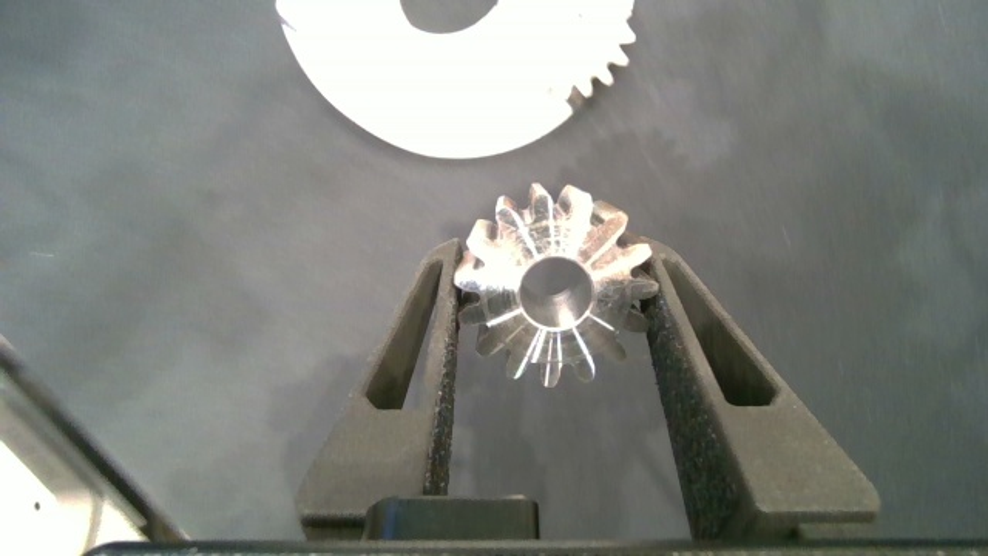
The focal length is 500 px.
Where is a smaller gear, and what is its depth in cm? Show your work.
Position in the image: (578, 288)
Opposite edges: (509, 375), (596, 201)
Size in pixels = sqrt((596 - 509)^2 + (375 - 201)^2) = 195 px
Real size ≈ 4.0 cm
Distance = focal length * real size / size in pixels = 500 * 4.0 / 195 = 10.3 cm
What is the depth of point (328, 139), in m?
0.215
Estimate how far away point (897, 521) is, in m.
0.211
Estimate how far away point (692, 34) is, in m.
0.197
